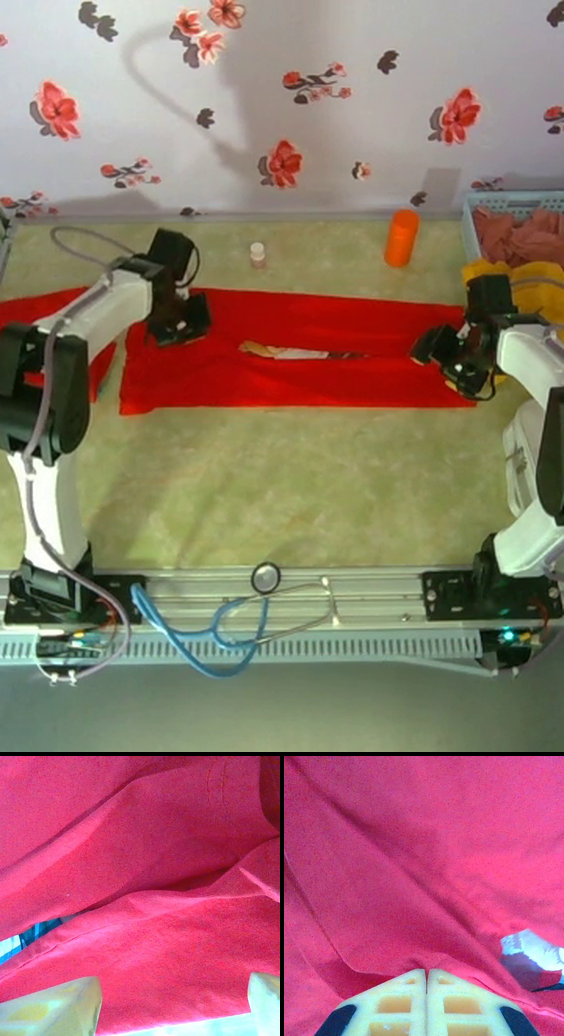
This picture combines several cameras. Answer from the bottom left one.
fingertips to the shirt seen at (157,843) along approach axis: 0.066m
